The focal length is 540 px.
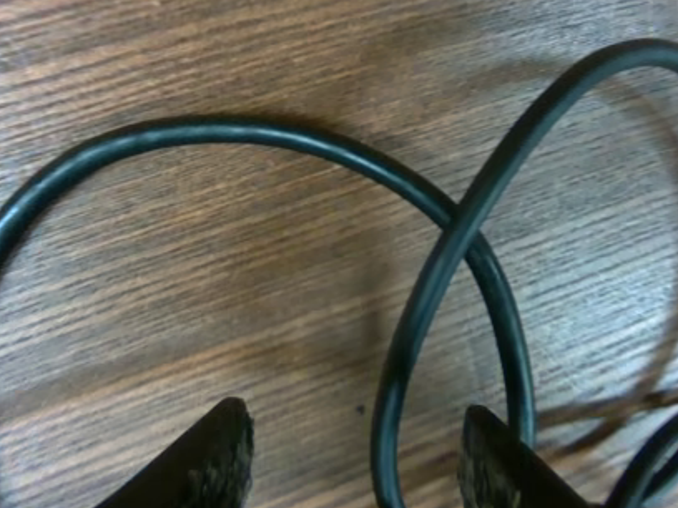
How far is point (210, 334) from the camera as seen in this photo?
120mm

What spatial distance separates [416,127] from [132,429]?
0.09m

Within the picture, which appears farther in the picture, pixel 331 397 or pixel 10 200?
pixel 331 397

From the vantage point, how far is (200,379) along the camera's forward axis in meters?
0.12

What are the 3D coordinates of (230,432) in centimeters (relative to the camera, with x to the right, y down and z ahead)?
(-1.6, 2.7, 8.1)

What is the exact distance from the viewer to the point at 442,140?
0.392 feet

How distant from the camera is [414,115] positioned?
11.7cm

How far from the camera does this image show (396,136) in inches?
4.61

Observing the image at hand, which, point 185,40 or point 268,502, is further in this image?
point 268,502

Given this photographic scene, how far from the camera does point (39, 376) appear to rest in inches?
4.50

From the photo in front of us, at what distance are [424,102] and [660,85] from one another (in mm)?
62

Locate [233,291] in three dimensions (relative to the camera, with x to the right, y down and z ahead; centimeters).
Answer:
(-2.3, 0.8, 11.8)

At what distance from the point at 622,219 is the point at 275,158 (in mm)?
90

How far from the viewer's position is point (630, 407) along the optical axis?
15.1cm

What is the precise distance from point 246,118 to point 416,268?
51mm

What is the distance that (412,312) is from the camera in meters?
0.10

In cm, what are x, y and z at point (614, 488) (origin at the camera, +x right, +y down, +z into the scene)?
(7.4, 6.3, 14.2)

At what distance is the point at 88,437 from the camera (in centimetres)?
12.0

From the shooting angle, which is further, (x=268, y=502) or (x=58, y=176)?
(x=268, y=502)
